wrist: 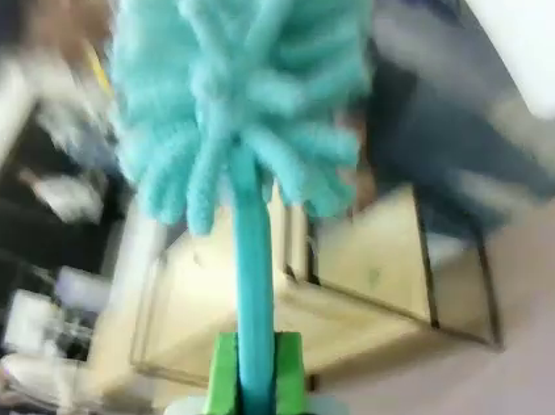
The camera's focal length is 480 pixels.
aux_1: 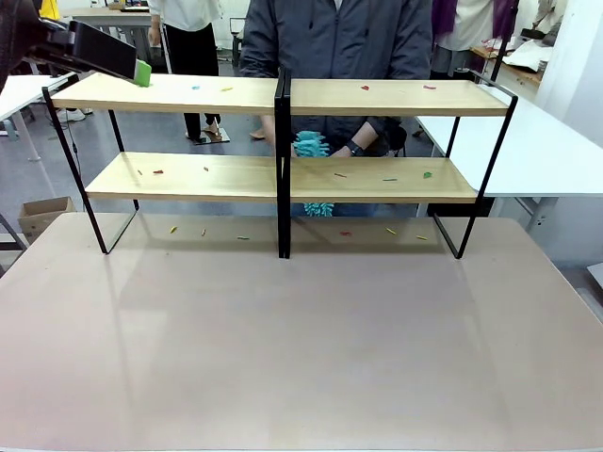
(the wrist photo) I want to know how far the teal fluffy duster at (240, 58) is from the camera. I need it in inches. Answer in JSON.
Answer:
{"answer_in": 4.3}
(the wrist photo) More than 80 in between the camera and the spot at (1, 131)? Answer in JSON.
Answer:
{"answer": true}
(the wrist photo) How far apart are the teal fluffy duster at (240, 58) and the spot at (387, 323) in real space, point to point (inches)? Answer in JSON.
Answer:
{"answer_in": 19.8}
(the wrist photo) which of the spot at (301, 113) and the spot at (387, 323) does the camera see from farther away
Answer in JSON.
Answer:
{"answer": "spot at (387, 323)"}
